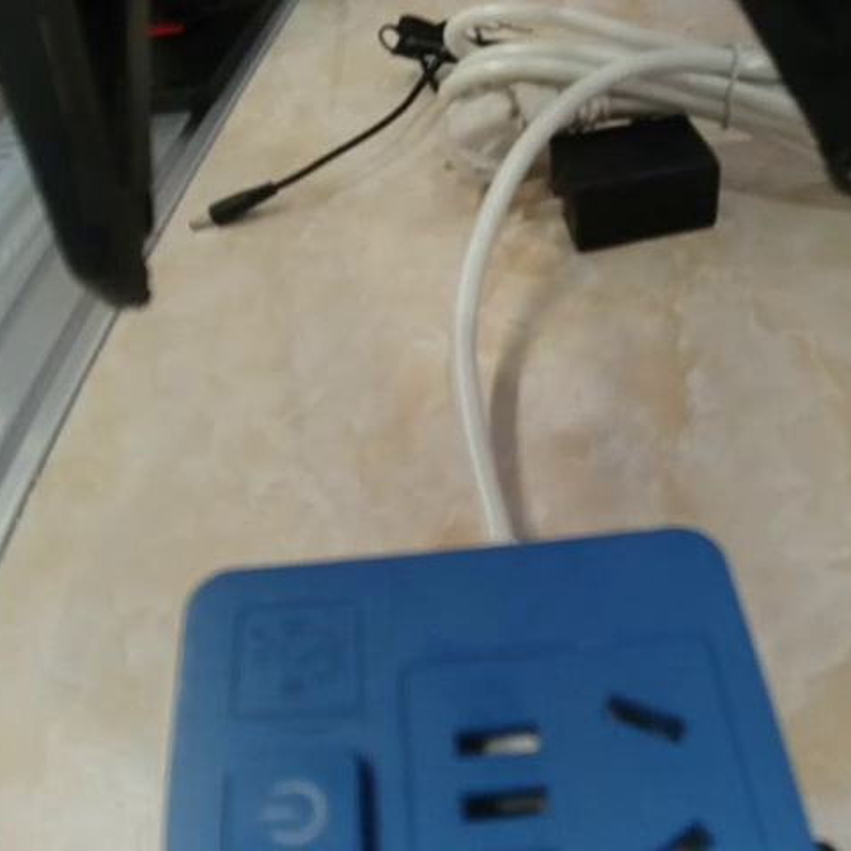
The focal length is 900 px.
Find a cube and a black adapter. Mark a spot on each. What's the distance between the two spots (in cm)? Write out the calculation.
Cube: at (483, 711), depth ≈ 8.1 cm
Black adapter: at (635, 178), depth ≈ 27.7 cm
Difference across the image ≈ 11.4 cm
Depth difference = 27.7 − 8.1 = 19.6 cm
Distance = √(difference across the image² + depth difference²) = √(11.4² + 19.6²) = 22.7 cm
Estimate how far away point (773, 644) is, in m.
0.198
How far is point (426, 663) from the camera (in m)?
0.084
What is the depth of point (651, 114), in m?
0.295
